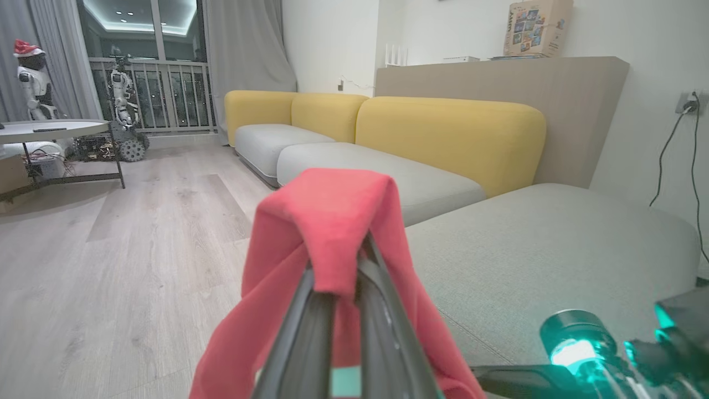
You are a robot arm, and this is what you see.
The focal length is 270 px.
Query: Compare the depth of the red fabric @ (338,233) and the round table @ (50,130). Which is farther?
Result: The round table
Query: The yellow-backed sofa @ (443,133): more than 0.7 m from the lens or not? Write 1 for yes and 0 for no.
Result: 1
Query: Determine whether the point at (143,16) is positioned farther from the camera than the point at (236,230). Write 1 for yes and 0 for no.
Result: 1
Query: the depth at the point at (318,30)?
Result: About 2.77 m
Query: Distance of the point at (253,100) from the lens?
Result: About 2.63 m
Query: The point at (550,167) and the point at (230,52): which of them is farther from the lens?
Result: The point at (230,52)
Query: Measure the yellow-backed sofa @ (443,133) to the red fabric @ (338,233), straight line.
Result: About 1.40 m
